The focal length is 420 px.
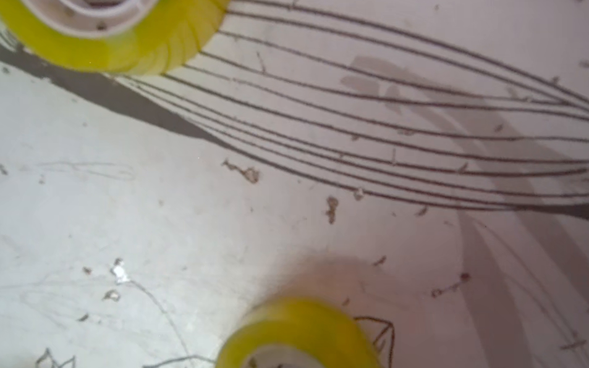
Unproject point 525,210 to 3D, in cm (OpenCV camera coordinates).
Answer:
(5.3, 0.6, 9.3)

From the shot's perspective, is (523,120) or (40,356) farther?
(40,356)

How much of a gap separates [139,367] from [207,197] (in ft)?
0.16

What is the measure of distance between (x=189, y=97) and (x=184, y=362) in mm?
64

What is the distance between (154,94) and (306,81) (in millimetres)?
37

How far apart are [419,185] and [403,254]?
16 millimetres

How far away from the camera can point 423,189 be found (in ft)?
0.31

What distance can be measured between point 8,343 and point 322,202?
0.10m

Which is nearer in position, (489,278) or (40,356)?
(489,278)

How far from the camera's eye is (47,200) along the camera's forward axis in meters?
0.11

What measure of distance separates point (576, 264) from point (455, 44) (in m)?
0.05

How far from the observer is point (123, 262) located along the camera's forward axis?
108 millimetres

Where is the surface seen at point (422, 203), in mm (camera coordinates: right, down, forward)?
(30, 4, 96)

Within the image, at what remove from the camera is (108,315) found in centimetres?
11.1

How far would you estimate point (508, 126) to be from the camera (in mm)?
91

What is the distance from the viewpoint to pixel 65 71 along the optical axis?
103 millimetres

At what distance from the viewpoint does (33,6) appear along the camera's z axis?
0.09 meters

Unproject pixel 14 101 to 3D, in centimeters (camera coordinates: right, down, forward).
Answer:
(-7.0, -1.9, 10.6)

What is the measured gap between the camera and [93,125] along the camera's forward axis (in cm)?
10.4

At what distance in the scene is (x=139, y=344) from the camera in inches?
4.38

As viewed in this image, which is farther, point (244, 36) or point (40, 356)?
point (40, 356)
